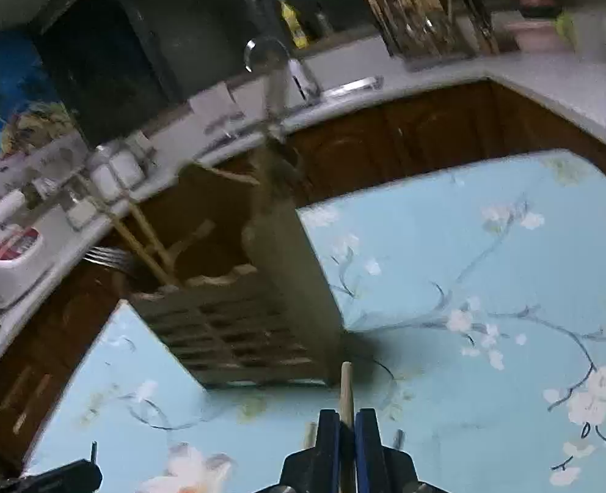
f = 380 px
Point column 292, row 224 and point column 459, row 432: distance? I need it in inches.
7 inches
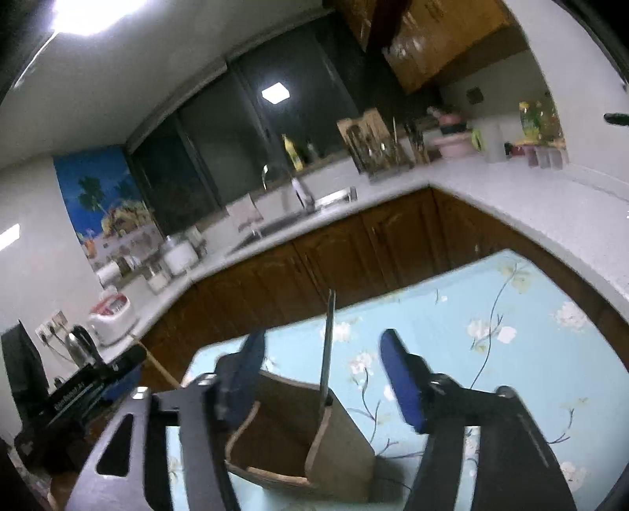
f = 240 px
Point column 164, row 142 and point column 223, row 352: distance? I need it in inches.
85 inches
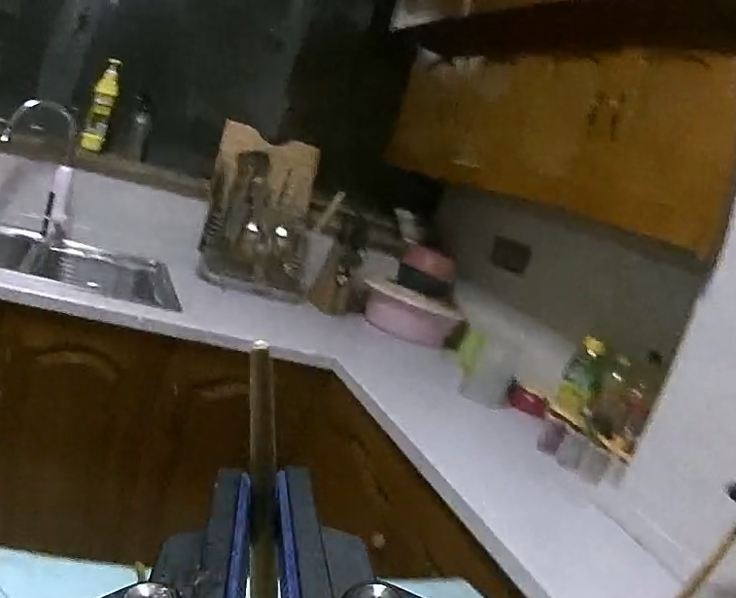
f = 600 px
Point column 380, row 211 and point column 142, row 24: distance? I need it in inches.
39 inches
